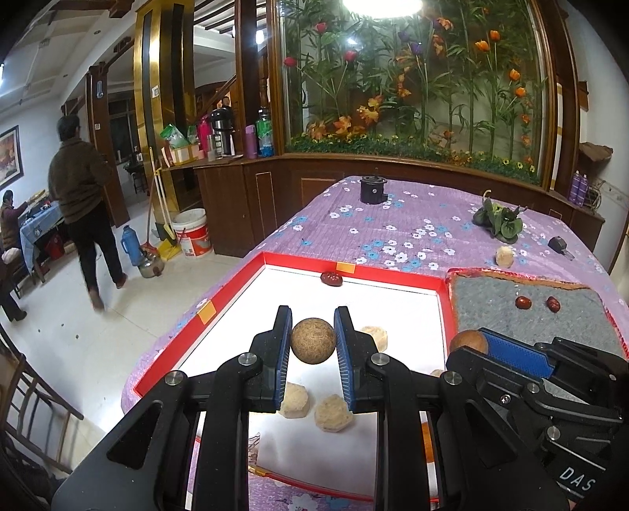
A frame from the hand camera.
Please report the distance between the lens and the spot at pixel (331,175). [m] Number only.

1.442

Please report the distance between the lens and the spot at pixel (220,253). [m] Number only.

1.888

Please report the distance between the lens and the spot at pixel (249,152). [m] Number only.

1.462

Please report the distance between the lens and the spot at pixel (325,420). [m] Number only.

0.143

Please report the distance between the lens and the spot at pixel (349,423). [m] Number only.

0.158

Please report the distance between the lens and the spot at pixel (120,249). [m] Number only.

2.102

